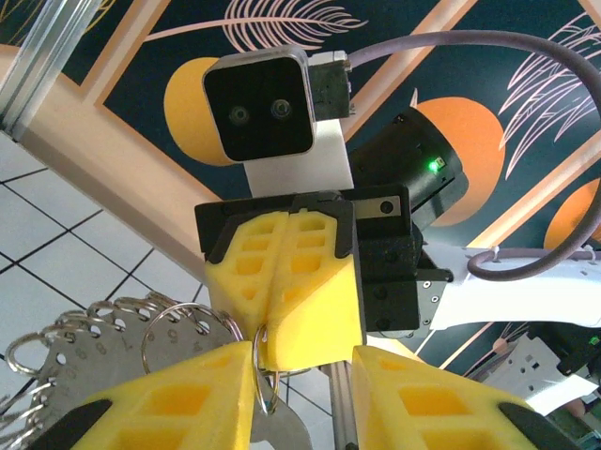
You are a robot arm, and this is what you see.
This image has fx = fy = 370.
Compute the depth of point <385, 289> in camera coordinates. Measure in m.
Somewhere near 0.172 m.
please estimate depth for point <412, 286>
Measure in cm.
Roughly 17.0 cm from the viewpoint.
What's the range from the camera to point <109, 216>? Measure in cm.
Maybe 59.5 cm.
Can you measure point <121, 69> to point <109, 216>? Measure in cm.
About 23.9 cm.
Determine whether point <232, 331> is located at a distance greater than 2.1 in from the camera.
Yes
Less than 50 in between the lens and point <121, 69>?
Yes
